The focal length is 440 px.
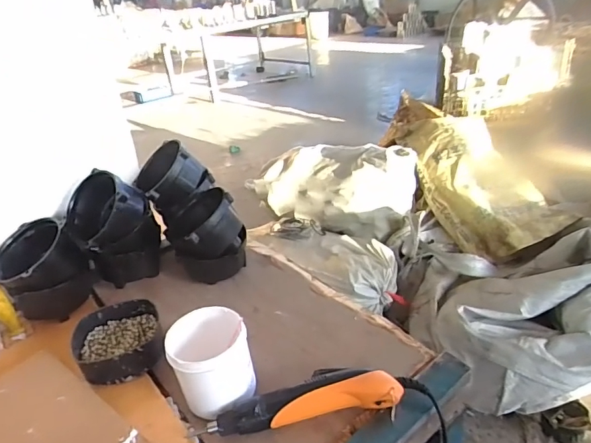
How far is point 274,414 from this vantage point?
52.1 centimetres

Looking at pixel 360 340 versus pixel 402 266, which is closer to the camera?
pixel 360 340

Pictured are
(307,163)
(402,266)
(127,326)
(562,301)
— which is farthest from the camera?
(307,163)

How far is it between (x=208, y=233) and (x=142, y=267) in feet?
0.55

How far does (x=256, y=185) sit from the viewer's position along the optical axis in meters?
2.10

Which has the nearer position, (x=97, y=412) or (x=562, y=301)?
(x=97, y=412)

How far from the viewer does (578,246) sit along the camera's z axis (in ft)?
4.98

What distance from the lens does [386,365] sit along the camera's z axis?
60.0 centimetres

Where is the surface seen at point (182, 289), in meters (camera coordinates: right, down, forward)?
(-0.204, 0.123, 0.807)

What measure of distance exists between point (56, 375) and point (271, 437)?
1.076 ft

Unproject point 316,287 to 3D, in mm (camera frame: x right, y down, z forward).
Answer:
(36, 112, 755)

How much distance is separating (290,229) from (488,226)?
2.436 ft

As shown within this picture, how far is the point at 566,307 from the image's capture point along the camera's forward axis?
130.7cm

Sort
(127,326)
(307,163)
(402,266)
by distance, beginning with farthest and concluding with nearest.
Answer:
1. (307,163)
2. (402,266)
3. (127,326)

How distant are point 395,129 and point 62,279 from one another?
1686 mm

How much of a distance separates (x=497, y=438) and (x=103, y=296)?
125.0 cm

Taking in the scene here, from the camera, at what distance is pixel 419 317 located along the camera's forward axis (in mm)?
1582

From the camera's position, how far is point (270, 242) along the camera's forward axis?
182.7 cm

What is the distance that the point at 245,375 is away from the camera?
0.56 metres

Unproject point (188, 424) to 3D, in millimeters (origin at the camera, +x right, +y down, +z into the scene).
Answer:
(-133, 253, 554)

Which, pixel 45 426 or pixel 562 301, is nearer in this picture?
pixel 45 426

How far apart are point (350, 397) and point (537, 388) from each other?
95.2 centimetres

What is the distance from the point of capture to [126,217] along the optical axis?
2.396 feet
